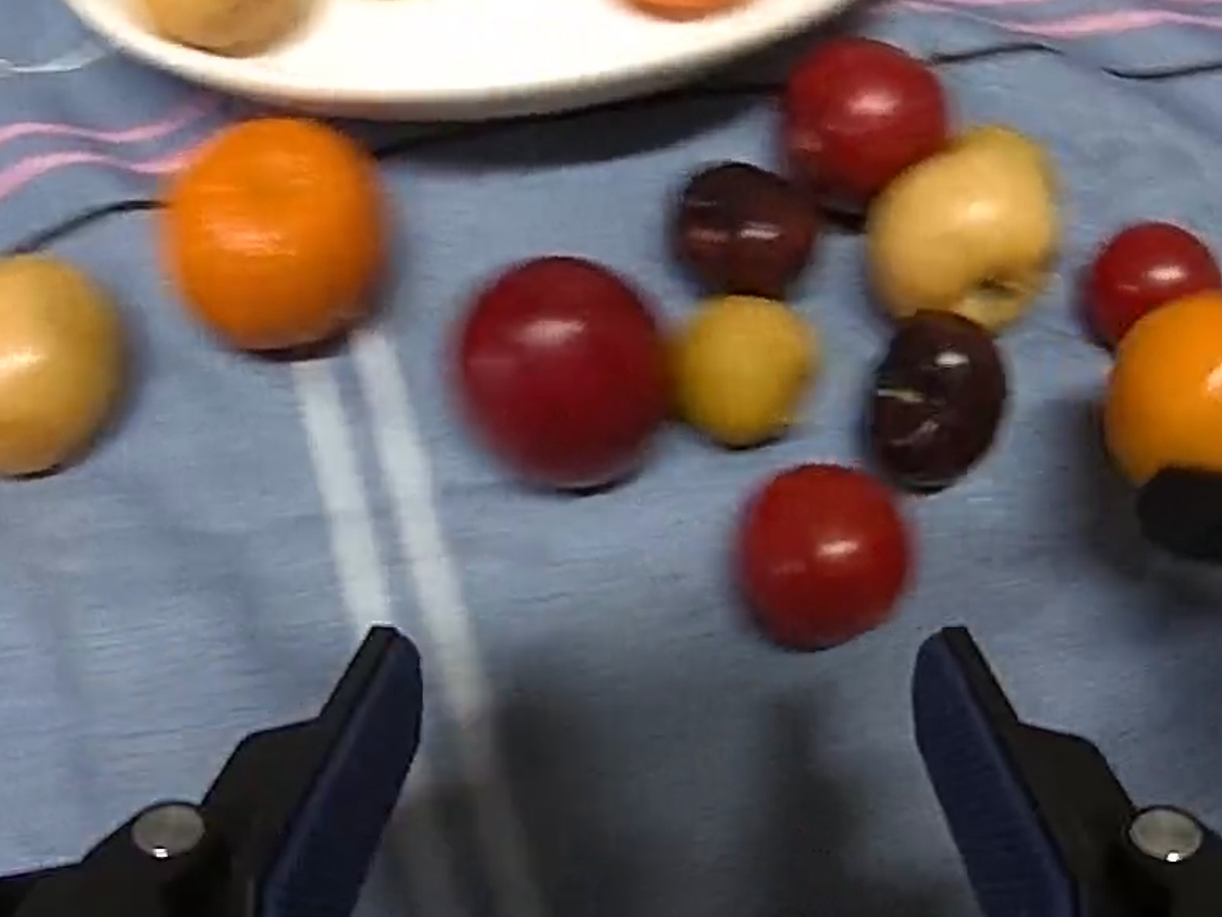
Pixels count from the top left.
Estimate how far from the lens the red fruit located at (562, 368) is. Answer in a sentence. Along the camera's viewing axis, the red fruit located at (562, 368) is 6.2 inches out.
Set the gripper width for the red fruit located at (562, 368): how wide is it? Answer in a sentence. A gripper closing on the red fruit located at (562, 368) needs an opening of about 1.4 inches.
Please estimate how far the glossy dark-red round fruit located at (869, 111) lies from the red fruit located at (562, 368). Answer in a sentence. The segment joining the glossy dark-red round fruit located at (869, 111) and the red fruit located at (562, 368) has a length of 3.4 inches.
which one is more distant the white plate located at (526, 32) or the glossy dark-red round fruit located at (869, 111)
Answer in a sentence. Of the white plate located at (526, 32) and the glossy dark-red round fruit located at (869, 111), the one farther from the camera is the white plate.
